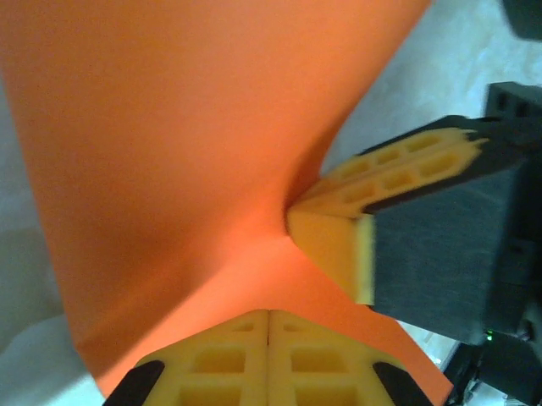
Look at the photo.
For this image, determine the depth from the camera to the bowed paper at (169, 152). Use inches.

3.5

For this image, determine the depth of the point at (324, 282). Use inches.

5.9

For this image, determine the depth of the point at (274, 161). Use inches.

4.5

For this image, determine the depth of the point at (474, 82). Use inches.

8.9

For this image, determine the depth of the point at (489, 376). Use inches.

14.2

